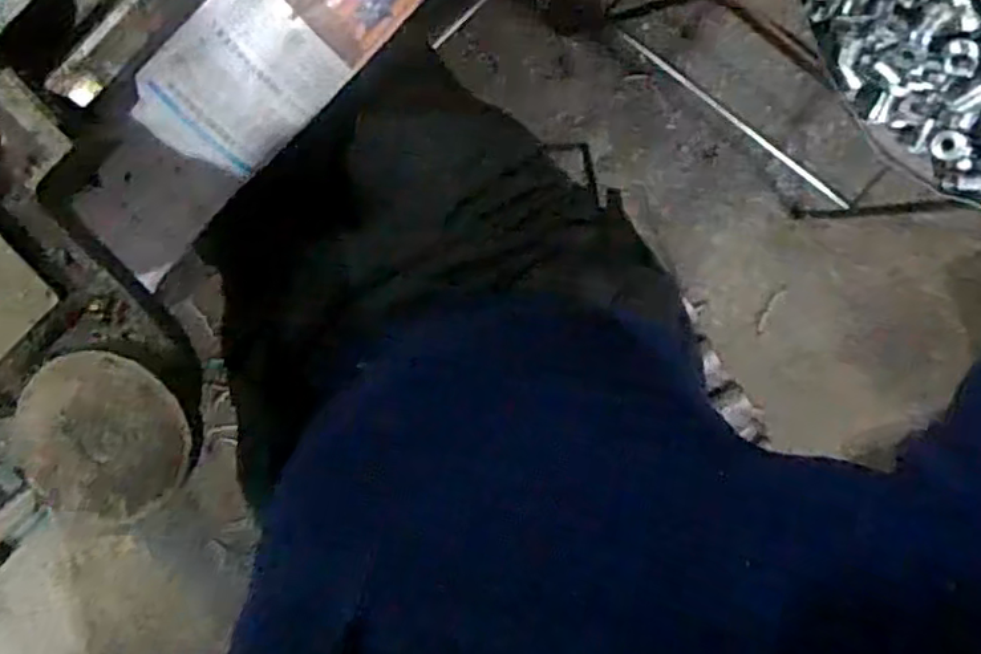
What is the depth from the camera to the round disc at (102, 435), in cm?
43.8
